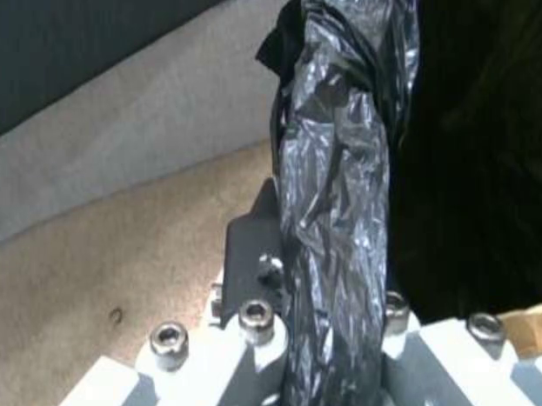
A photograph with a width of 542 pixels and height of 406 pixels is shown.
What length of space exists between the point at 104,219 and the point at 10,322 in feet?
0.467

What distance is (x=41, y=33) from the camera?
31.7 cm

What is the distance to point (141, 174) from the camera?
0.514 m

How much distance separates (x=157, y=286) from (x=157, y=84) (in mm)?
166

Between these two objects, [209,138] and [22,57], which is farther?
[209,138]

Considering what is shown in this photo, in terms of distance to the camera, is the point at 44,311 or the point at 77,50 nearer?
the point at 77,50

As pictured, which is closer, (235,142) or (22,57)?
(22,57)

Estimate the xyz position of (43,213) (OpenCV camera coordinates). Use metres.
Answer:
(-0.290, 0.010, 0.512)

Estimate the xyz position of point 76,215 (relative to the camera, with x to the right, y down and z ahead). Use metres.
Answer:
(-0.254, 0.012, 0.526)

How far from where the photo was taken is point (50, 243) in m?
0.514

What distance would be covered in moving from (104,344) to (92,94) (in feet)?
0.653

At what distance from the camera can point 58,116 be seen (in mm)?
416

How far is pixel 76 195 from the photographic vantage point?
1.663ft

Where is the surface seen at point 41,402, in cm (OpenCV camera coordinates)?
(-24.2, 15.8, 41.8)

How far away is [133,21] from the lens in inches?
14.09

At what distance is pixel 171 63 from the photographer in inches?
16.62

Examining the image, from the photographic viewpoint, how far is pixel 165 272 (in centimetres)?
46.9

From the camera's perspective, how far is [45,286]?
1.591 ft

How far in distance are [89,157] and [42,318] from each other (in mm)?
151

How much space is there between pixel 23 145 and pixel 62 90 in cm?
11.0

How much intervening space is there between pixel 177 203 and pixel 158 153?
5.1 cm
